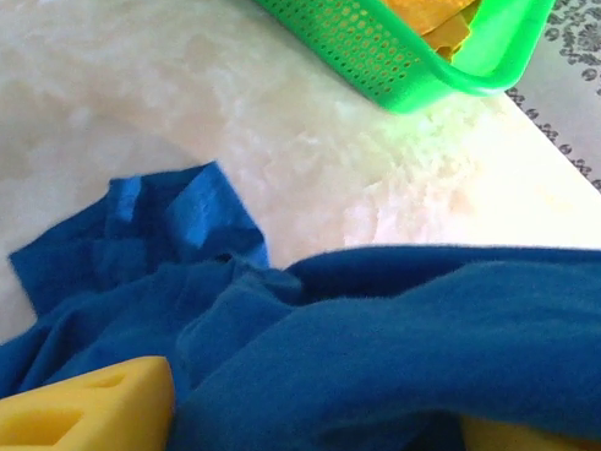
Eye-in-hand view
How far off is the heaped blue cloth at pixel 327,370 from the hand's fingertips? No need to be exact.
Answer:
2 cm
